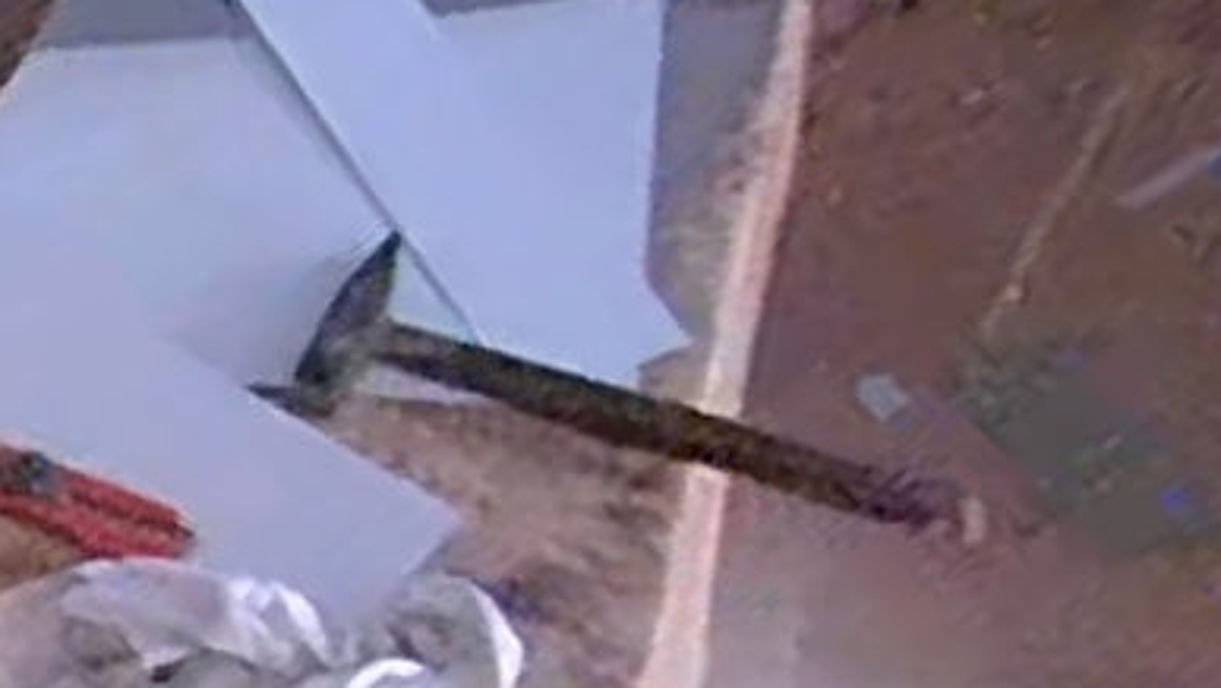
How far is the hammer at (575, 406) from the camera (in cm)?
95.0
